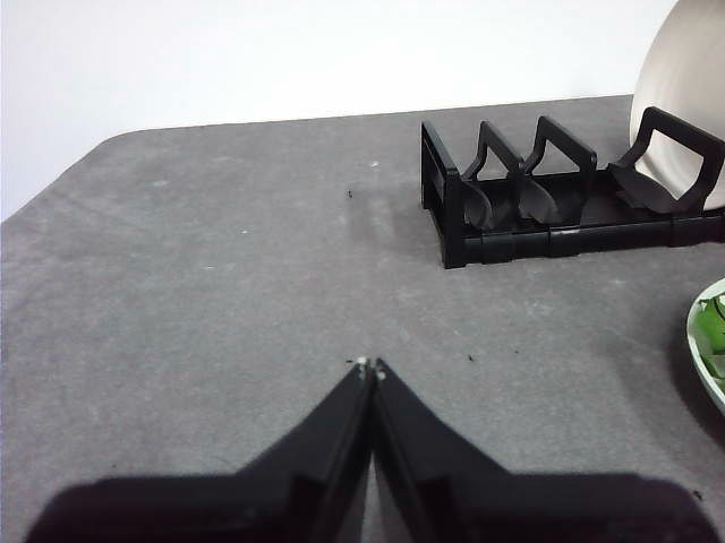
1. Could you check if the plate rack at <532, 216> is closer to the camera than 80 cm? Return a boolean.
True
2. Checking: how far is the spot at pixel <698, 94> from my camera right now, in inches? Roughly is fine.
17 in.
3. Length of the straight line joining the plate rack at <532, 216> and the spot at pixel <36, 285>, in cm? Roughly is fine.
40 cm.
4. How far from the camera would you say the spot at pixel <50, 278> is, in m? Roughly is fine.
0.42 m.
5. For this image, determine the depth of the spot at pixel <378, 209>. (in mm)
487 mm.
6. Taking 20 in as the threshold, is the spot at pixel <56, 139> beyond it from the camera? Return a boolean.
True
